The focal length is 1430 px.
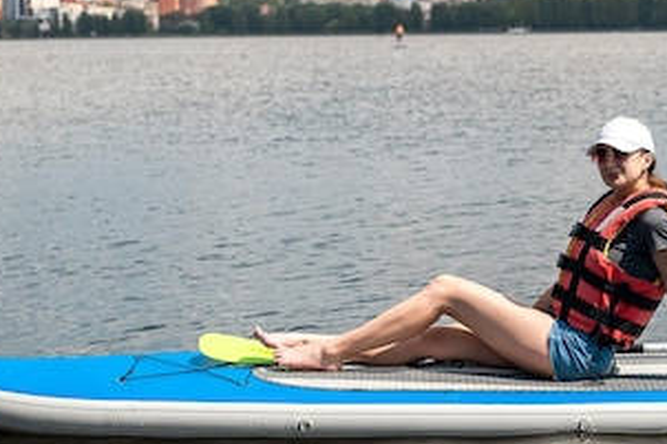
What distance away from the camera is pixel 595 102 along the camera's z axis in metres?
52.2

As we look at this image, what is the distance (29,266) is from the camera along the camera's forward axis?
18.0m

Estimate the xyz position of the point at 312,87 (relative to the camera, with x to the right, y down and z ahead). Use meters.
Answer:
(-1.00, -6.46, 68.95)

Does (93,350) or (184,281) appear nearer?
(93,350)

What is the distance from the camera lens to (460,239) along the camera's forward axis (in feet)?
64.7

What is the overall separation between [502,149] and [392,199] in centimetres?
957

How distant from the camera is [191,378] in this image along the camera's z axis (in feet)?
33.0

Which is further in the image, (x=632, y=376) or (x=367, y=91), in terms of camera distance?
(x=367, y=91)

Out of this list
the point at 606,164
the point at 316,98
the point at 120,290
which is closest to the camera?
the point at 606,164

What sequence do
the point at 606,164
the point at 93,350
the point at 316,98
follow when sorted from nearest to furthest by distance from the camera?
the point at 606,164 → the point at 93,350 → the point at 316,98

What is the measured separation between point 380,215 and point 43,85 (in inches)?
2247

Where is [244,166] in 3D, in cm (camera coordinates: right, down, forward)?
(-184, -115, 2990)

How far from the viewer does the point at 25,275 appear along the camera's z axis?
17.4 meters

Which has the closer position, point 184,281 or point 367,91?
point 184,281

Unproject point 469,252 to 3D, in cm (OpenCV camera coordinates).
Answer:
(177, 40, 1863)

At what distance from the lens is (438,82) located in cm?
7170

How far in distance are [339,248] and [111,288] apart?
351 cm

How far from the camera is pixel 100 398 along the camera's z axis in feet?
32.4

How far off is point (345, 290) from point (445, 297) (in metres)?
6.46

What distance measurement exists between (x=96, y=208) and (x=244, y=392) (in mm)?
14233

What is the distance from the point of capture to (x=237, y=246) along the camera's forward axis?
63.4 feet

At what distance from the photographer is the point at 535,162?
1177 inches

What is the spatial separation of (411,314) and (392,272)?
744 centimetres
